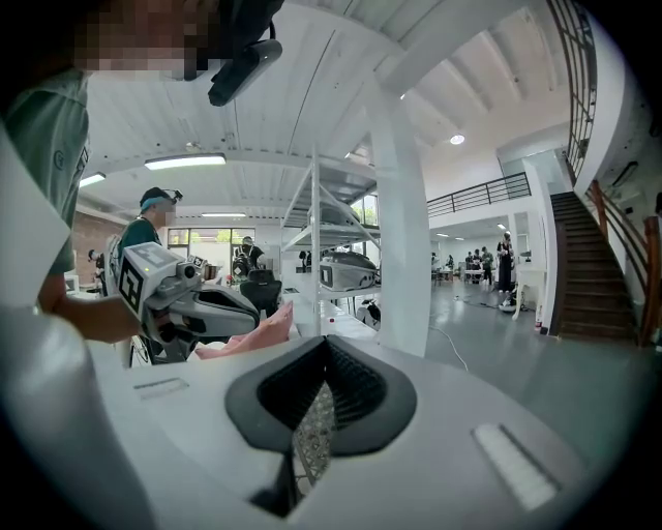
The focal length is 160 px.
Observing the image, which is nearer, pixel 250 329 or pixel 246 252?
pixel 250 329

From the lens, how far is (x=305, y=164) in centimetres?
222.2

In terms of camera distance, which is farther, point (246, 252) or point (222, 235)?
point (222, 235)

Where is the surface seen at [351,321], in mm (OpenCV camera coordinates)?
(228, 611, 1507)

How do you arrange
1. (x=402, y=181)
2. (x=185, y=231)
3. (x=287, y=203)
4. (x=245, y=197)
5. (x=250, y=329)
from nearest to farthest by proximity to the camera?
(x=250, y=329) → (x=402, y=181) → (x=245, y=197) → (x=287, y=203) → (x=185, y=231)

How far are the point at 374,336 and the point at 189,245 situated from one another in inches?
256.20

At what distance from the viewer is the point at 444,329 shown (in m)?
1.713

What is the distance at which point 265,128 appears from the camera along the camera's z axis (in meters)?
1.556

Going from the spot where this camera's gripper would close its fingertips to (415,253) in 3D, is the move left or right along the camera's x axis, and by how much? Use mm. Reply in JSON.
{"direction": "right", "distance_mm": 512}

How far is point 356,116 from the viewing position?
1.212 metres

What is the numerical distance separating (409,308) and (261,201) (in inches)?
164.95

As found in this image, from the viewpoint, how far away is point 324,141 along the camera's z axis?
6.140 feet

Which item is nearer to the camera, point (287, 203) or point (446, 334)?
point (446, 334)

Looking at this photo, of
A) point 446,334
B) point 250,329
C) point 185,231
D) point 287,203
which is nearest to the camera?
point 250,329

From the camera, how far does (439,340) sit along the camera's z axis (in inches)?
58.89

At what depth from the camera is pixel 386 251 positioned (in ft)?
3.139

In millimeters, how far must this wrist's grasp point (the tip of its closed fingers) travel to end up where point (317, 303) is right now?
802

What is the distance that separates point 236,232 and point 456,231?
8254mm

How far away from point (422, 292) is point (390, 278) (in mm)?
217

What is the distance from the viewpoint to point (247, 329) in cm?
16.5

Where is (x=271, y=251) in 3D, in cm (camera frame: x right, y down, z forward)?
(-194.3, -33.7, 513.8)

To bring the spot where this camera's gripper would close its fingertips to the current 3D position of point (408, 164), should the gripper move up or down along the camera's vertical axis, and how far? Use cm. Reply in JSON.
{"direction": "up", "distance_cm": 67.6}

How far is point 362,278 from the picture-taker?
41.99 inches

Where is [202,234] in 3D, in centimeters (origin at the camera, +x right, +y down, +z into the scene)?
(-458.3, -95.9, 473.0)

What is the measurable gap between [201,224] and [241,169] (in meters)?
3.751

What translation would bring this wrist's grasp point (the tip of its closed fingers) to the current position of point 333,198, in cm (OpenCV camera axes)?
(3.8, -43.8, 81.4)

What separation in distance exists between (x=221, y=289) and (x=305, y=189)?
1.229 metres
